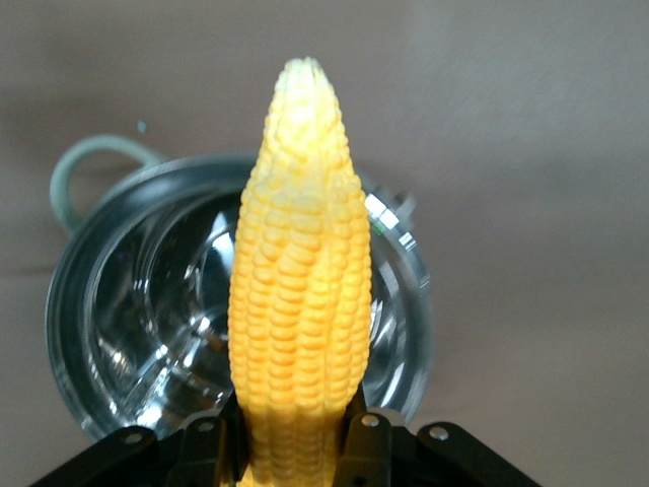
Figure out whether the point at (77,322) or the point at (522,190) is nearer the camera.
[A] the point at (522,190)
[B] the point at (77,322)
[B] the point at (77,322)
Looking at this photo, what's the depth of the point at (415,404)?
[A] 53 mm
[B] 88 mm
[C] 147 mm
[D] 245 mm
[D] 245 mm
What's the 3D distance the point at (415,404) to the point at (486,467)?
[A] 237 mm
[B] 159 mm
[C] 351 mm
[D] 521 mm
[B] 159 mm
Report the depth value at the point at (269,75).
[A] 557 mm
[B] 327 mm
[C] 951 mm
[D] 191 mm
[B] 327 mm
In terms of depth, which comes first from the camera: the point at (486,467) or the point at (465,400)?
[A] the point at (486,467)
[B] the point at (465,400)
[A] the point at (486,467)
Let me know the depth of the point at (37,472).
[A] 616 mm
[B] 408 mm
[B] 408 mm
